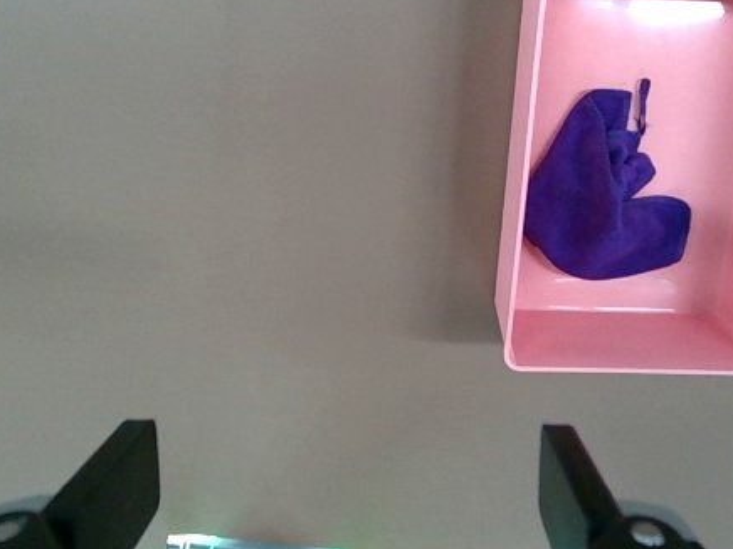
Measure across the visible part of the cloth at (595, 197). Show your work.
Real size ~ 15.2 cm
Opposite edges: (561, 127), (633, 273)
Size in the image = sqrt((633 - 561)**2 + (273 - 127)**2) = 163 px
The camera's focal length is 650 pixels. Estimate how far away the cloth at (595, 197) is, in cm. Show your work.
Depth = focal length * real size / size in the image = 650 * 15.2 / 163 = 60.6 cm
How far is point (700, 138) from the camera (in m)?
0.594
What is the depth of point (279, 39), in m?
0.554
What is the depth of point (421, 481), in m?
0.678
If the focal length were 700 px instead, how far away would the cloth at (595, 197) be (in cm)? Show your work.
Depth = focal length * real size / size in the image = 700 * 15.2 / 163 = 65.3 cm
